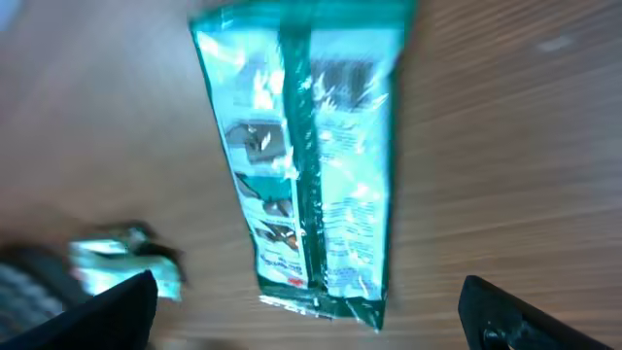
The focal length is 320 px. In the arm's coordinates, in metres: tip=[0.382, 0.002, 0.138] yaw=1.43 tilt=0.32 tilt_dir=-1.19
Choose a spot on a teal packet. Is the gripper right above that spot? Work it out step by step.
Teal packet: pixel (298, 56)
Spot straight below the gripper: (368, 112)
Offset right in the image: about -0.048 m
Offset up in the image: about 0.033 m
Image right, in the arm's axes = (cos(yaw), sin(yaw)) = (cos(1.43), sin(1.43)) = (0.140, 0.990)
Image up, in the arm's axes = (-sin(yaw), cos(yaw)) = (-0.990, 0.140)
Move = offset right * image right + offset up * image up = -0.048 * (0.140, 0.990) + 0.033 * (-0.990, 0.140) = (-0.039, -0.043) m
Goal = tip + move = (0.382, 0.002) + (-0.039, -0.043) = (0.343, -0.041) m
Distance to move = sqrt((-0.039)^2 + (-0.043)^2) = 0.058 m
Lined up (within 0.02 m)? 0.058 >= 0.02, so no
